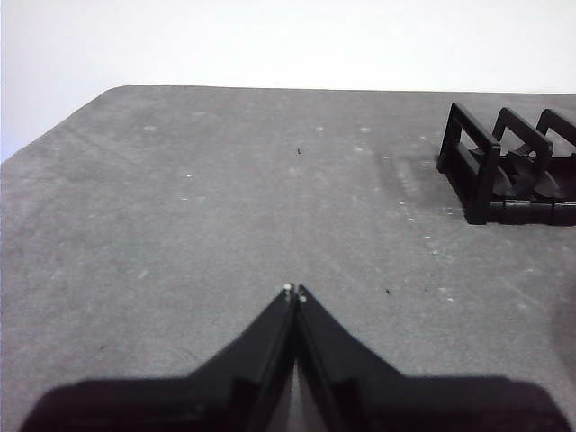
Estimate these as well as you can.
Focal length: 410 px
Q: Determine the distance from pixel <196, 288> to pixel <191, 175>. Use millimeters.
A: Approx. 186 millimeters.
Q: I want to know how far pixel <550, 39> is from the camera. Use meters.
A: Approx. 0.707 meters.
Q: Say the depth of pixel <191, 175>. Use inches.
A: Approx. 18.0 inches.
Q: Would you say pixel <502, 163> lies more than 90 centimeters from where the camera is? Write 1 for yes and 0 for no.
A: 0
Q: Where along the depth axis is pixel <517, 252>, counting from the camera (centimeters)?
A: Approx. 34.7 centimeters.
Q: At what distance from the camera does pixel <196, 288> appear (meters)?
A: Approx. 0.307 meters.
